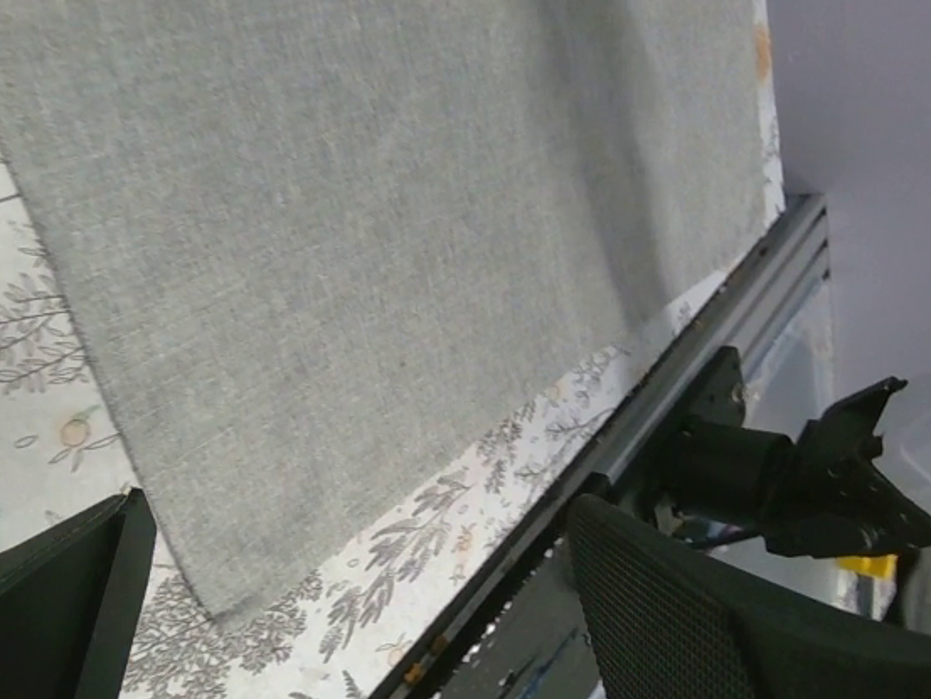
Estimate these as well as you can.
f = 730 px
Input: Measure the sideways offset of the cloth at (x=379, y=197) from the jaws.
Output: Probably 0.7 centimetres right.
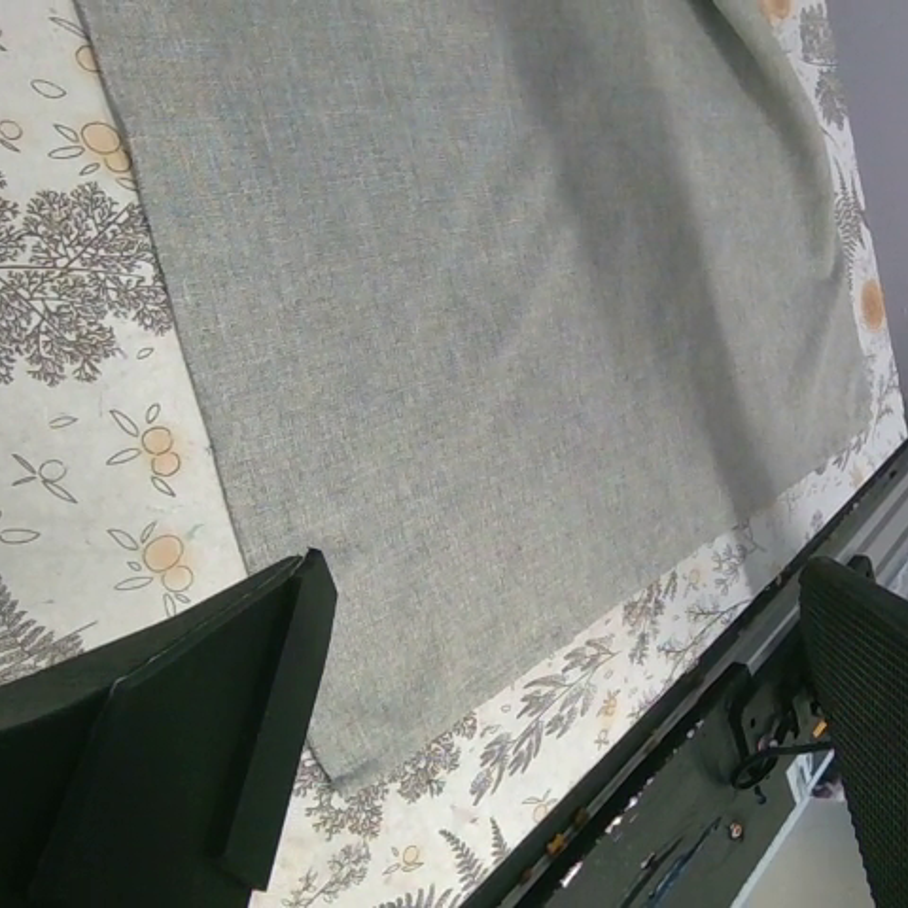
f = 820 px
Input: Measure the sideways offset of the cloth at (x=487, y=193) from the jaws.
Output: Probably 3.6 centimetres left.
